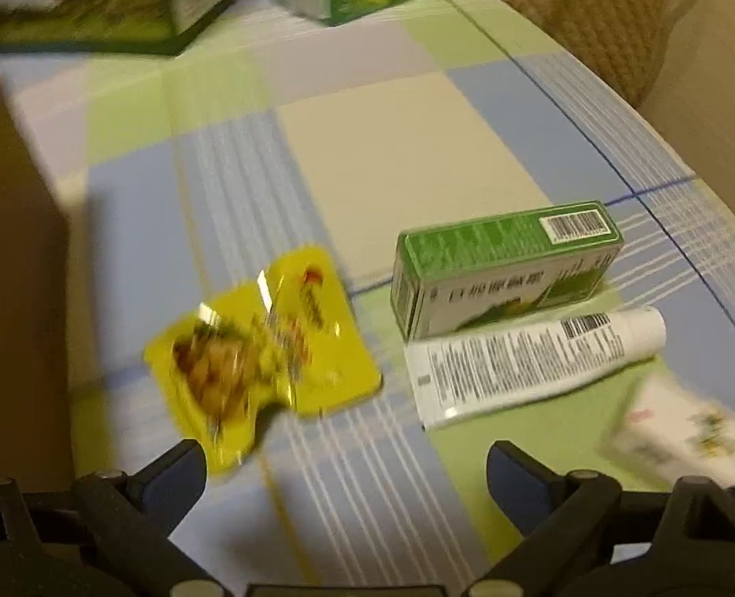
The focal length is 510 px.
The point at (718, 285) is how far from the camera, in inches? A rough figure will do.
12 inches.
The point at (430, 160) is how far from the camera, in inches? A rough figure will do.
13 inches.
The point at (456, 462) is how far from the camera, in inches? A rough figure will do.
9 inches.
The point at (717, 58) is how far from the camera, in inches? A rough figure will do.
26 inches.
